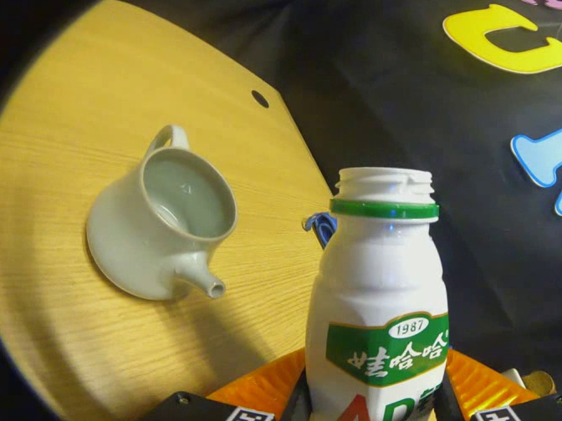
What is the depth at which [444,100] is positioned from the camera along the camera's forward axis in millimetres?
375

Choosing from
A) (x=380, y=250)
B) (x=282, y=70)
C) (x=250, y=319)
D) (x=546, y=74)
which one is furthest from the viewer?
(x=282, y=70)

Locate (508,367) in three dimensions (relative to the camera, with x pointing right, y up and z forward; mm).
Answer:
(388, -334, 273)

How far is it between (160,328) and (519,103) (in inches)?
23.06

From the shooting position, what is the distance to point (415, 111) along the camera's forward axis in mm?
408

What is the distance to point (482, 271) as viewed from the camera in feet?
1.076

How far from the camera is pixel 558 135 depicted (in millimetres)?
247

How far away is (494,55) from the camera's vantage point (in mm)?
309

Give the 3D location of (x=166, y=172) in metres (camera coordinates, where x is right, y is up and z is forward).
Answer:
(-0.054, 0.020, 0.114)

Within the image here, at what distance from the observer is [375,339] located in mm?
66

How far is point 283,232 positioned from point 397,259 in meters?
0.260

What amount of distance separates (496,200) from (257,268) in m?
0.374

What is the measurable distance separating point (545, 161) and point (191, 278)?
1.617 feet

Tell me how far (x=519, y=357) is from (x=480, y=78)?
610 millimetres

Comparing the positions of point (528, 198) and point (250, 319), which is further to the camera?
point (528, 198)

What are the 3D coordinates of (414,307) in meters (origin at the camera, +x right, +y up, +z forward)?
(0.038, -0.033, 0.067)

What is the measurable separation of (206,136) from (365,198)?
30.4 cm

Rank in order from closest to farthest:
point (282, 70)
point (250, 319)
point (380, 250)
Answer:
point (380, 250) < point (250, 319) < point (282, 70)

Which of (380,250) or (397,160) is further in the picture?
(397,160)

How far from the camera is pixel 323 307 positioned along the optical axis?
0.081 metres

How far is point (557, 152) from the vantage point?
9.85 inches

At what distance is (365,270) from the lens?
0.248 feet

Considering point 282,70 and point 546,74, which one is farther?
point 282,70
